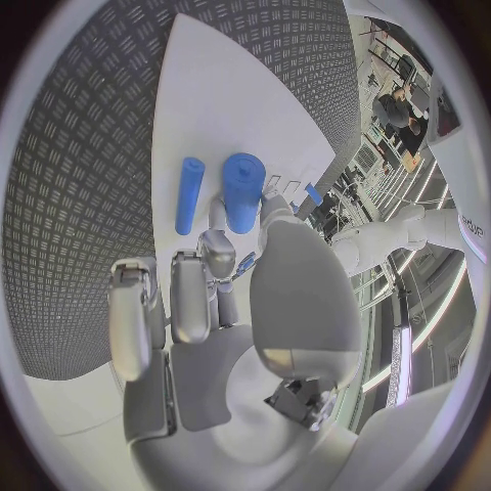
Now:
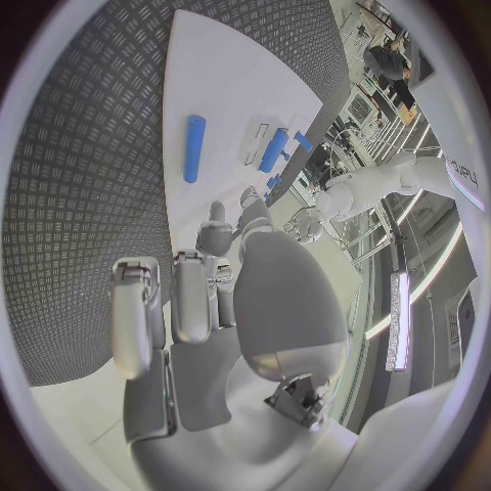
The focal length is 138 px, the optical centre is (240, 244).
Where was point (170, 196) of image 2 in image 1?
[159, 244]
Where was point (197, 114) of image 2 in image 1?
[195, 156]
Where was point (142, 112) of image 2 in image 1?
[126, 144]
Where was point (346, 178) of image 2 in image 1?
[353, 233]
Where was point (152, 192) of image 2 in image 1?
[139, 237]
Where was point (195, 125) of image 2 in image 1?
[192, 171]
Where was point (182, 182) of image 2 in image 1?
[173, 233]
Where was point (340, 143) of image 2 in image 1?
[347, 194]
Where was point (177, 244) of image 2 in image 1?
[167, 289]
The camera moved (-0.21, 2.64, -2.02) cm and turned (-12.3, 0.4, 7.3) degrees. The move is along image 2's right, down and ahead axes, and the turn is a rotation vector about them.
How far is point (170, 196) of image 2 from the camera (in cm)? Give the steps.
In image 1: (159, 244)
Lens distortion: too large to triangulate
Depth ≈ 13.7 cm
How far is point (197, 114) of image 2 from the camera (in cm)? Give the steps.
In image 1: (195, 156)
Lens distortion: too large to triangulate
Depth ≈ 9.4 cm
